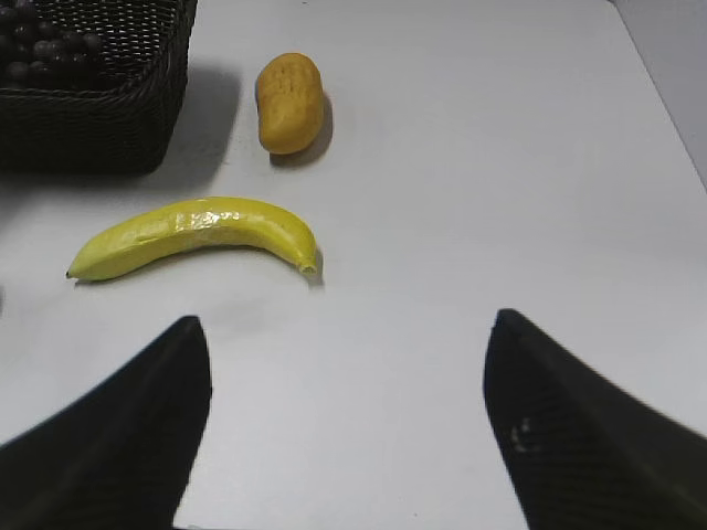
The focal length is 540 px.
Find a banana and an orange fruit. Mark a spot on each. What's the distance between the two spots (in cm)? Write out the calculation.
Banana: pixel (194, 236), depth ~ 41.9 cm
Orange fruit: pixel (291, 102), depth ~ 48.5 cm
Gap in the image plane ~ 13.8 cm
Depth gap = 48.5 - 41.9 = 6.6 cm
Straight-line distance = sqrt(gap in the image plane**2 + depth gap**2) = sqrt(13.8**2 + 6.6**2) = 15.3 cm
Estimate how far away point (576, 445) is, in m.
0.083
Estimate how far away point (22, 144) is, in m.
0.463
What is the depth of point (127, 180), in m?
0.500
